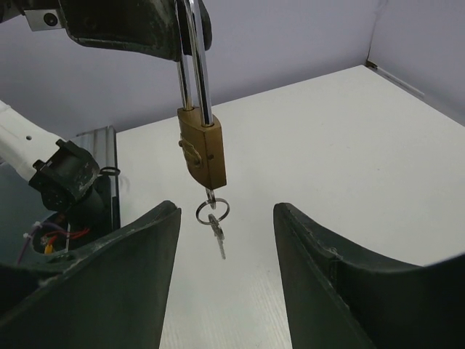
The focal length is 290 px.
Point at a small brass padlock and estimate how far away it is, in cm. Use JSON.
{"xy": [200, 142], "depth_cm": 11.1}
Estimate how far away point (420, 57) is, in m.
0.663
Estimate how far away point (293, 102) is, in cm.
70.4
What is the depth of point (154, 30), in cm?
10.5
